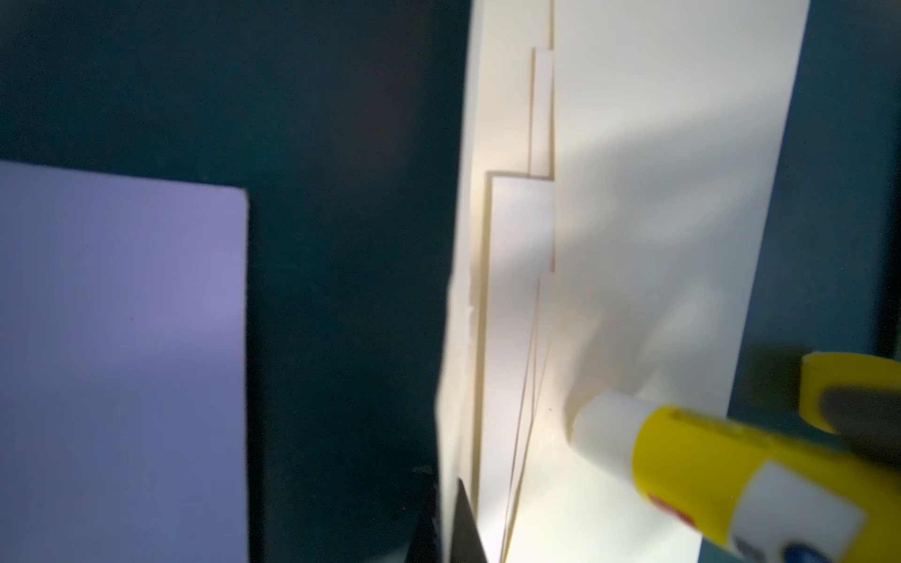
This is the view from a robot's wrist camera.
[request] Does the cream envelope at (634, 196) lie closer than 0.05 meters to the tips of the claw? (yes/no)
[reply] No.
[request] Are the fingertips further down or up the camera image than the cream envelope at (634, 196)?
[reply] Down.
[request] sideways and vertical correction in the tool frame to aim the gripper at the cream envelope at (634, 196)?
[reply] Right 0.059 meters, up 0.070 meters.
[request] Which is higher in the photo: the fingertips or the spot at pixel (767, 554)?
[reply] The fingertips.
